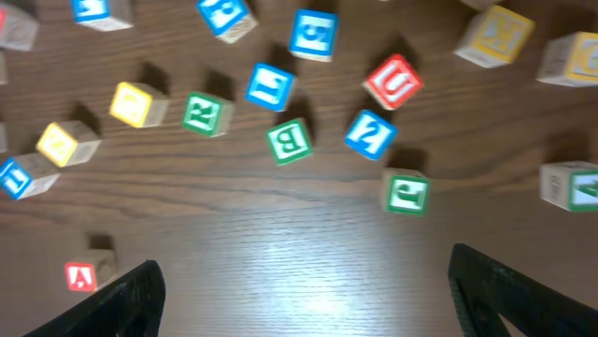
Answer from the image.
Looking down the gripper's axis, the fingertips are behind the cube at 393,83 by one hundred fifty-eight millimetres.
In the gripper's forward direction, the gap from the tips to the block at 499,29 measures one hundred fifty-seven millimetres.
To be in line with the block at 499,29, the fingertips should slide one hundred forty millimetres to the right.
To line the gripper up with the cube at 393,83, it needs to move seventy-one millimetres to the right.
